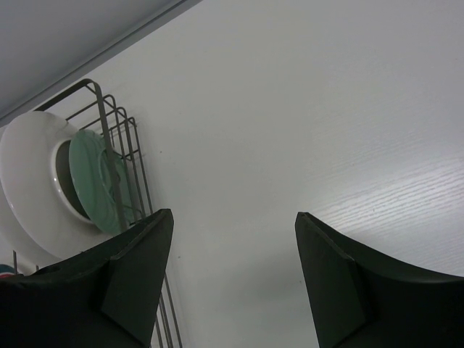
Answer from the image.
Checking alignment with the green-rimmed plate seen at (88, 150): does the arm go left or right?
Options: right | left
left
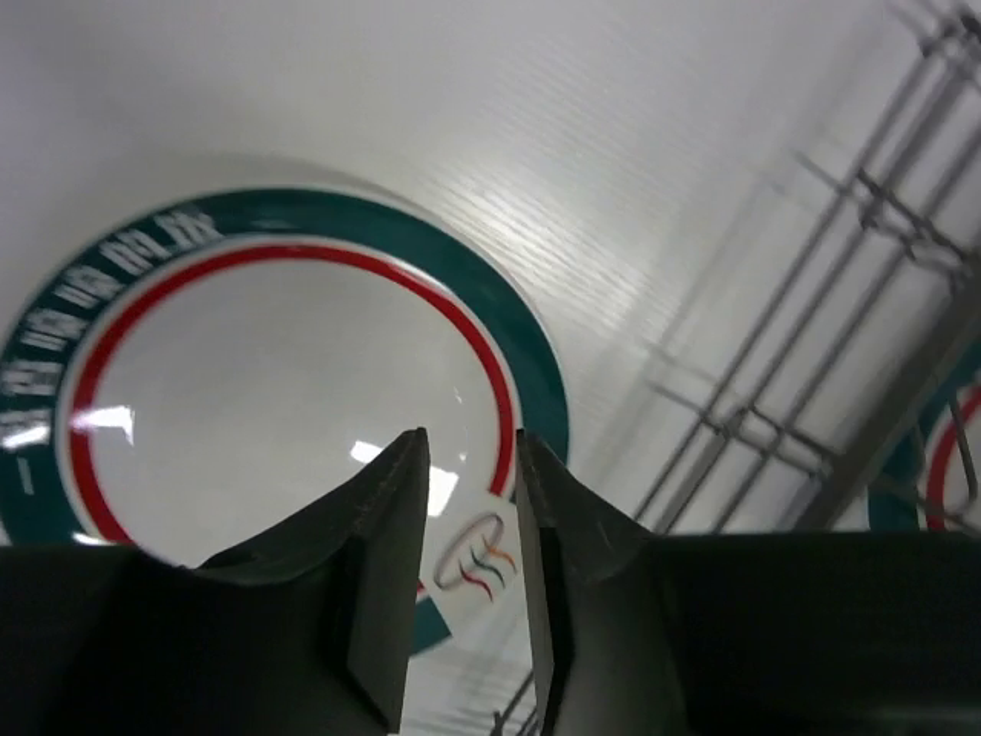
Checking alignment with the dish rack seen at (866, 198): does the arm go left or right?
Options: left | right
right
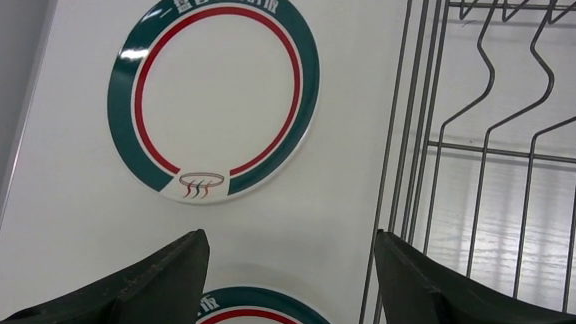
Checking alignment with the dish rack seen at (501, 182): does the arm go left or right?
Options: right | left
right
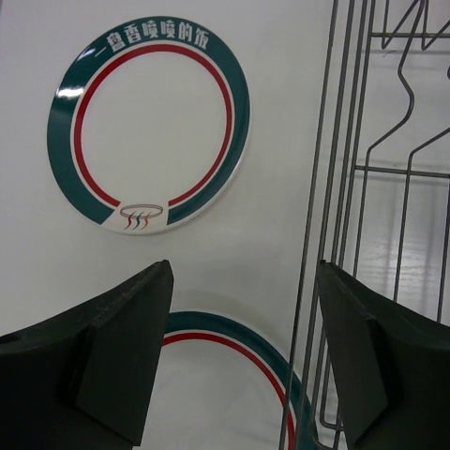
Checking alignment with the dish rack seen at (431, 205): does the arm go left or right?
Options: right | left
right
